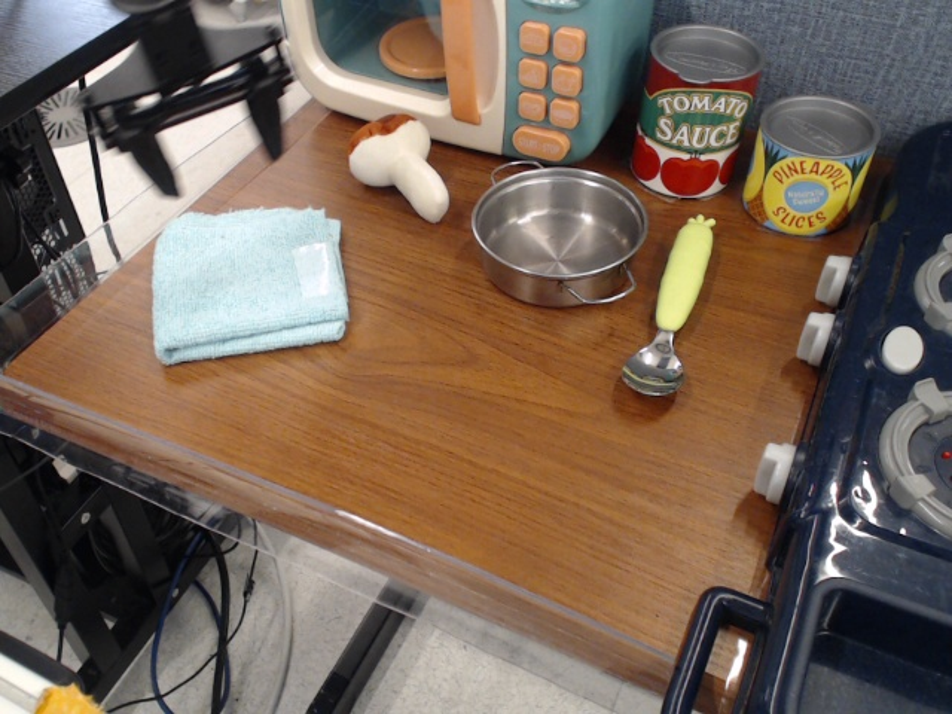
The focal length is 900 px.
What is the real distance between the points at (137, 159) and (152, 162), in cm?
0.8
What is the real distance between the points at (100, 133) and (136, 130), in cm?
1.9
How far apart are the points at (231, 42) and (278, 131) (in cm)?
5.0
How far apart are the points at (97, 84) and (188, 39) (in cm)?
5.3
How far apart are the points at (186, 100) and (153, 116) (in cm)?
1.8
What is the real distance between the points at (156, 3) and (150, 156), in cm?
8.4
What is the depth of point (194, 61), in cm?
42.1
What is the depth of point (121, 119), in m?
0.43
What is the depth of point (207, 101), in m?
0.45
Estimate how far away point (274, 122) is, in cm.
46.4
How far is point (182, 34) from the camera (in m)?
0.41
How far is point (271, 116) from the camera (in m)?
0.46
